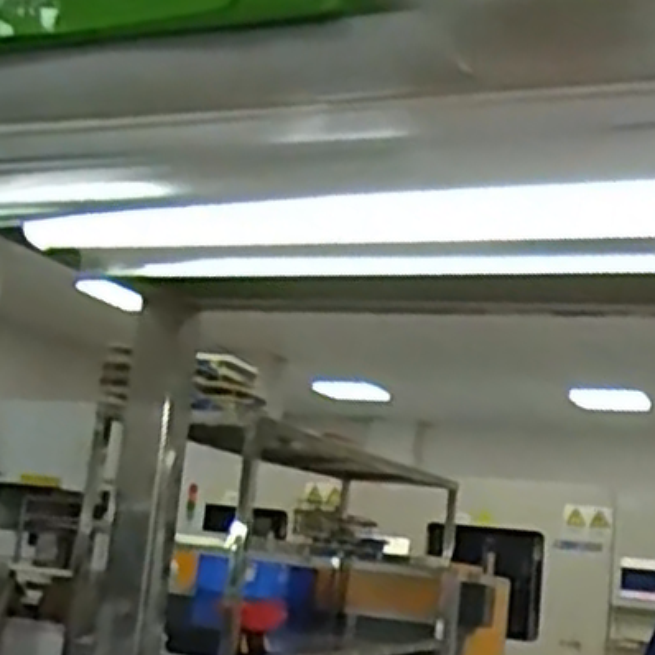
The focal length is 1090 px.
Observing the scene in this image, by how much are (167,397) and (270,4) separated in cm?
33.7

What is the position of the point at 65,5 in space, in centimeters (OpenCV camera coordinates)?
(-9.3, -11.4, 39.2)

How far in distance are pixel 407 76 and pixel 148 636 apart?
0.397 m

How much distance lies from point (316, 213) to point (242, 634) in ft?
7.260

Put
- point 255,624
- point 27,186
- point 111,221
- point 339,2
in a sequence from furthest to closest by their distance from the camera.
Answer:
point 255,624 → point 111,221 → point 27,186 → point 339,2

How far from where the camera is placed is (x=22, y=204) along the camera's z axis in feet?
1.411

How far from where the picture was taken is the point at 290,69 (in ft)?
1.239

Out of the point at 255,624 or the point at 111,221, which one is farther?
the point at 255,624

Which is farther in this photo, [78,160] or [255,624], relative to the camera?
[255,624]

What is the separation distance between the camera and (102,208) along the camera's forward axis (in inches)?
18.49

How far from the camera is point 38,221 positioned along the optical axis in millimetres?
437

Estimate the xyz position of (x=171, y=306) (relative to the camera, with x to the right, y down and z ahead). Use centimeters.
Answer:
(-9.2, -1.2, 65.2)

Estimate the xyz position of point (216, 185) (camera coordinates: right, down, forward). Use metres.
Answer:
(-0.051, -0.065, 0.504)

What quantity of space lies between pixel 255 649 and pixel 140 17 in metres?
2.484

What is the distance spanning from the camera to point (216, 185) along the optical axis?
0.504 m

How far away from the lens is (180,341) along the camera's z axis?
2.193ft

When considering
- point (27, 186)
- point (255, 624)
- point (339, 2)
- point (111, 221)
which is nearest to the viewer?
point (339, 2)

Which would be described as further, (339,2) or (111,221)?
(111,221)

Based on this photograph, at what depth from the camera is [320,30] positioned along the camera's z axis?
1.215 ft

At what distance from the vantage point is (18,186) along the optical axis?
423mm

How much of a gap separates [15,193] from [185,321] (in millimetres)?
252

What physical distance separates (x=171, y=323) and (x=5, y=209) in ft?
0.805

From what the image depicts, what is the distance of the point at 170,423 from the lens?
2.180 ft
